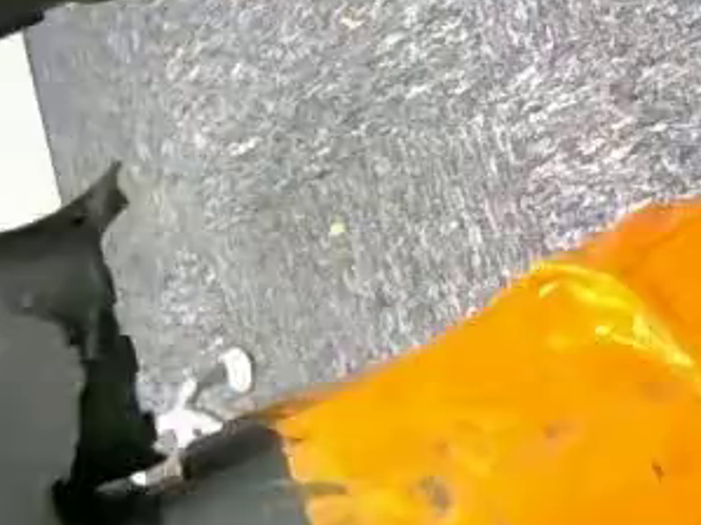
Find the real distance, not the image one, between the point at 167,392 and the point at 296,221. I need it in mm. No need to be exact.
341 mm
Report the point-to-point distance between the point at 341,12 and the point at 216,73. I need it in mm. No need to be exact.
213 mm
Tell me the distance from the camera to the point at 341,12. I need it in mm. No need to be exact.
915 mm
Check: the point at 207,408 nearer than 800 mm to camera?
No
